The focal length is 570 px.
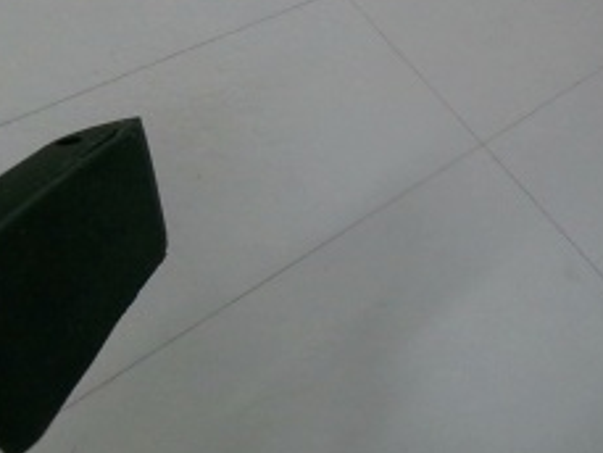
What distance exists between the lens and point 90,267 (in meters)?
0.077

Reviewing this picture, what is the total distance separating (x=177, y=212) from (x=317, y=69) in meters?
0.077

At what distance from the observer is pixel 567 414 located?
0.166 meters

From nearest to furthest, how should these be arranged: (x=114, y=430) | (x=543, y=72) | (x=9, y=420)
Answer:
(x=9, y=420)
(x=114, y=430)
(x=543, y=72)

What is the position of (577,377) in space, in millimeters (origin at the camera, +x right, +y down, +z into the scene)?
(87, 48, 171)

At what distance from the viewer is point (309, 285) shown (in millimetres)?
181

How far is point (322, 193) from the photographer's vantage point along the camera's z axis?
19.6cm

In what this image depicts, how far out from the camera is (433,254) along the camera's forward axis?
7.38 inches

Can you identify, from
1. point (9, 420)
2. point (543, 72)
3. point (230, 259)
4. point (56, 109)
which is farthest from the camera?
point (543, 72)

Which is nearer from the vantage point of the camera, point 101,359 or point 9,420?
point 9,420

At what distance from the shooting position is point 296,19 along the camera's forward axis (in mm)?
230

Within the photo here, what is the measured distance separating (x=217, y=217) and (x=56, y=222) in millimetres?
119

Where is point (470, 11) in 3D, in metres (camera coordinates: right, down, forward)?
(0.074, -0.094, 0.238)

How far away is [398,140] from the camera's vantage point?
8.13 inches

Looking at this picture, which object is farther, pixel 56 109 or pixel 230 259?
pixel 56 109

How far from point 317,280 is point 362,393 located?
3.7 cm

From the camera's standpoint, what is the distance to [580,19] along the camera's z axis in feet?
0.787

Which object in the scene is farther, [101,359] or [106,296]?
[101,359]

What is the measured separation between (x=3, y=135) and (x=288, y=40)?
102mm

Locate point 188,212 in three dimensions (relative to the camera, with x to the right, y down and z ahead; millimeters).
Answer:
(-35, -5, 191)

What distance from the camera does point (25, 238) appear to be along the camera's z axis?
0.067m

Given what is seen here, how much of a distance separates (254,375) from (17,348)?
0.107m

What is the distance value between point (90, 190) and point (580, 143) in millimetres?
193
